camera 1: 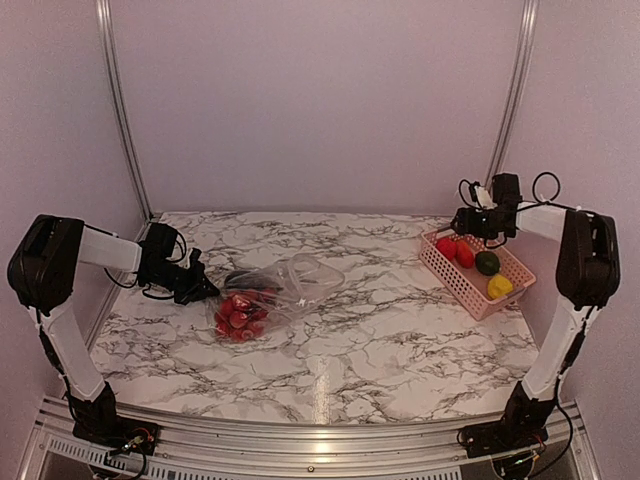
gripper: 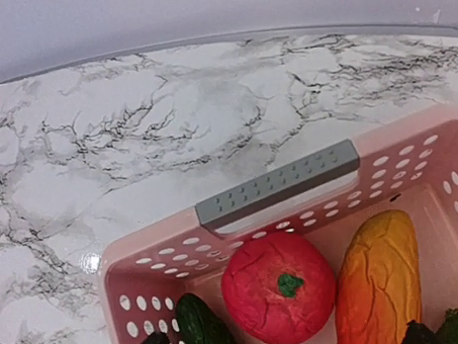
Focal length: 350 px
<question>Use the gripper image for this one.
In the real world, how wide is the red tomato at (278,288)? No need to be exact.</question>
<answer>6cm.</answer>
